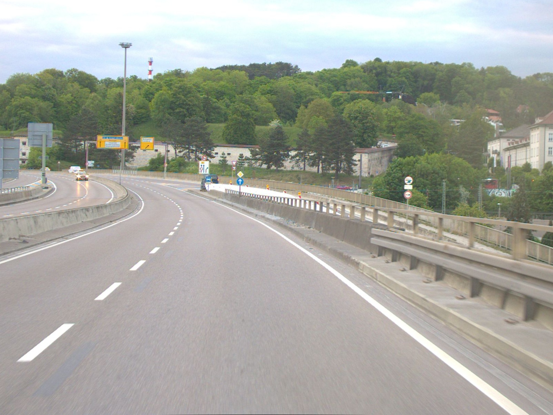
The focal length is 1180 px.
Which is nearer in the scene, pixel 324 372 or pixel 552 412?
pixel 552 412

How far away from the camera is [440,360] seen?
1077cm

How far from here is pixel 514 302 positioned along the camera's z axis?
44.1 ft

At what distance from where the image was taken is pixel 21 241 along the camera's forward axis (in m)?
31.0

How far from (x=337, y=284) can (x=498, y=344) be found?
26.6 ft

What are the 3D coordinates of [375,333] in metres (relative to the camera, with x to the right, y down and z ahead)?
(1.06, 1.35, 12.76)

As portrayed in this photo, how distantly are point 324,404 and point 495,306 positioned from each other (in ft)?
19.6

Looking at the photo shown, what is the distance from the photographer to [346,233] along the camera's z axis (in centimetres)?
3363

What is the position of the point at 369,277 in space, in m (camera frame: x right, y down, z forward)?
(1.63, 1.21, 20.72)

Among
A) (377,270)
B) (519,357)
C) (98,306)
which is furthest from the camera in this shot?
(377,270)

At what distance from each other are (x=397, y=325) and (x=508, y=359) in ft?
9.83

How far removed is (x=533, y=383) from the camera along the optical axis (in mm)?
9472

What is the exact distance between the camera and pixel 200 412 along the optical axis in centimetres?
820

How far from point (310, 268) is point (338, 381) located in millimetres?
13399

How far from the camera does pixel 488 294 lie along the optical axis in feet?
48.3

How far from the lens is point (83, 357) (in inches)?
426

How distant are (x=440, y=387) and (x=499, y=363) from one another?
64.3 inches

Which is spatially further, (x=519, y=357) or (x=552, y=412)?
(x=519, y=357)

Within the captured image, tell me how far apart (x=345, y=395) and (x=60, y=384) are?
2242 millimetres

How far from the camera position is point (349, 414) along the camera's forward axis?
318 inches

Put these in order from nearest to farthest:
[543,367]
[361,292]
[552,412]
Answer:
[552,412] → [543,367] → [361,292]

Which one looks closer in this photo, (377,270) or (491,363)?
(491,363)

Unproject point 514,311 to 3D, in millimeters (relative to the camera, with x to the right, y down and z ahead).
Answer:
(2691, 1160, 13429)
